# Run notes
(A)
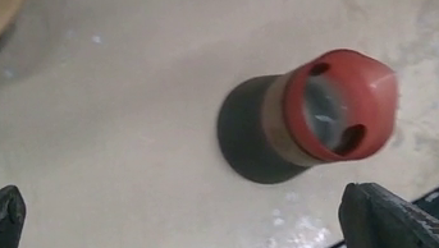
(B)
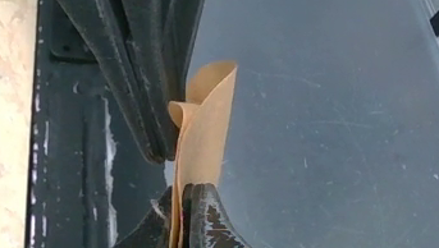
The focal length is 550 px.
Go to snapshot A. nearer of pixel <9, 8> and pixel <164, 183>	pixel <9, 8>
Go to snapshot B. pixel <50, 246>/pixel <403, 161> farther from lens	pixel <403, 161>
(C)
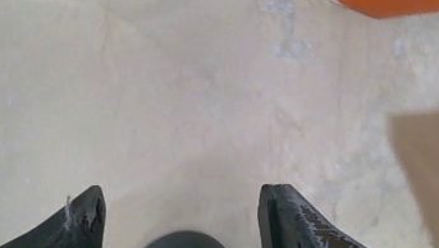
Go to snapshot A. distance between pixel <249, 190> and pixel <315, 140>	127 millimetres
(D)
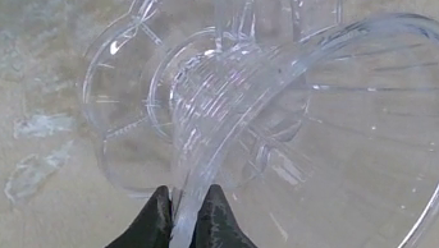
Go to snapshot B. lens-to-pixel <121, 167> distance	471 millimetres
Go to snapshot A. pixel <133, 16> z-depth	444 millimetres
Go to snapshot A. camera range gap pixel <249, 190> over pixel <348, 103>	62 millimetres
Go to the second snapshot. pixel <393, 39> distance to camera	694 millimetres
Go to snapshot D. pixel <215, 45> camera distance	214 millimetres
